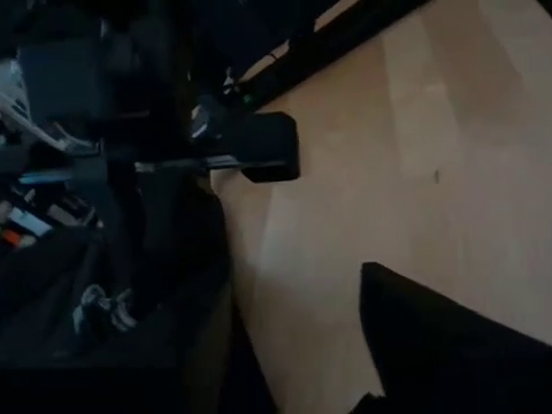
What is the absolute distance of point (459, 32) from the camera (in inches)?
13.28

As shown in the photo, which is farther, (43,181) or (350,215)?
(350,215)

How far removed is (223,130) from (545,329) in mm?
176

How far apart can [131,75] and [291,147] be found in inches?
3.32

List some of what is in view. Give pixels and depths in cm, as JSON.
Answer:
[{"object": "buckle", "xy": [251, 145], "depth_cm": 19.2}]

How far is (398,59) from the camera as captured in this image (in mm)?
377

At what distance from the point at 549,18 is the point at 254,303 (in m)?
0.300

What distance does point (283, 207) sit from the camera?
1.143ft

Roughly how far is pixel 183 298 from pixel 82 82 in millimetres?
127

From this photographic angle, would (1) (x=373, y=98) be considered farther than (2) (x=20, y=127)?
No

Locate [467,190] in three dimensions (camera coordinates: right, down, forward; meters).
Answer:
(0.117, -0.010, 0.234)

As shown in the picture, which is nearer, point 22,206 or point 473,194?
point 473,194

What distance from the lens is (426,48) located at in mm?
355

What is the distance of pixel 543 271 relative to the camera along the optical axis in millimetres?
181

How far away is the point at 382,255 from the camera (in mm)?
246

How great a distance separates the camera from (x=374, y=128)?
33.2 centimetres

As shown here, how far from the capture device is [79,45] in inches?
6.12

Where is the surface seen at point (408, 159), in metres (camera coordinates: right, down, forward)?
(0.098, -0.035, 0.282)
